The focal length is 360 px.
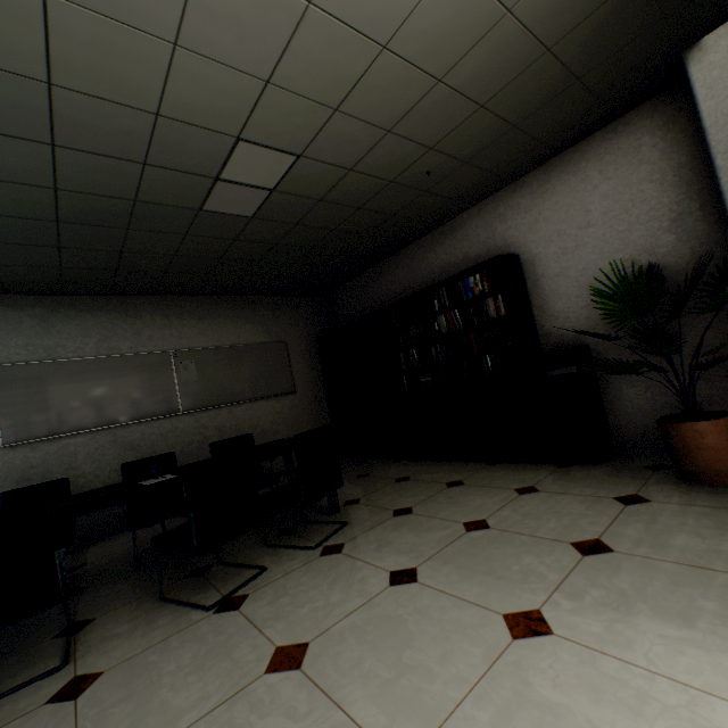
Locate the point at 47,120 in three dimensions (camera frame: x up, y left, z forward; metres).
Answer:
(1.41, 1.83, 2.11)

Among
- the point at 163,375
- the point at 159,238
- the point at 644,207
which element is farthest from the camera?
the point at 163,375

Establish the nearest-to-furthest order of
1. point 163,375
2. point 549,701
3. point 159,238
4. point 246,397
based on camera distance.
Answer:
1. point 549,701
2. point 159,238
3. point 163,375
4. point 246,397

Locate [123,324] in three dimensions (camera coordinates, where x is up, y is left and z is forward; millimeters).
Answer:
(524, 3212, 4859)

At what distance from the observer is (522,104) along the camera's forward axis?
9.17ft

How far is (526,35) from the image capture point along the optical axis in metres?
2.20

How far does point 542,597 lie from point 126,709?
73.5 inches

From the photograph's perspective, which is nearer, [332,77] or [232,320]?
[332,77]

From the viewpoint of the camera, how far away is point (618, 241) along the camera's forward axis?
11.0 feet

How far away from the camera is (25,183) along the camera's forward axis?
2.56 m

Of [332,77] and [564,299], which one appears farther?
[564,299]

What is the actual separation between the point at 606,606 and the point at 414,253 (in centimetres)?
449

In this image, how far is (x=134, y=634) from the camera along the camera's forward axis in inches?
82.6

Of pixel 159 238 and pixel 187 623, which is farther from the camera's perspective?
pixel 159 238

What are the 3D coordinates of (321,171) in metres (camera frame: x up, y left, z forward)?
(1.65, 0.36, 3.11)

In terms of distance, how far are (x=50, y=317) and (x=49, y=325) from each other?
0.10 metres

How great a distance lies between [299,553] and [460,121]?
3.55 metres

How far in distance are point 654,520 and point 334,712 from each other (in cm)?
205

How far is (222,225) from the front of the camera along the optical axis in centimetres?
366

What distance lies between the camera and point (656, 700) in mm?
1116

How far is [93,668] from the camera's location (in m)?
1.86

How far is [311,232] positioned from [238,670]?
153 inches

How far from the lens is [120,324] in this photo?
4.84 metres
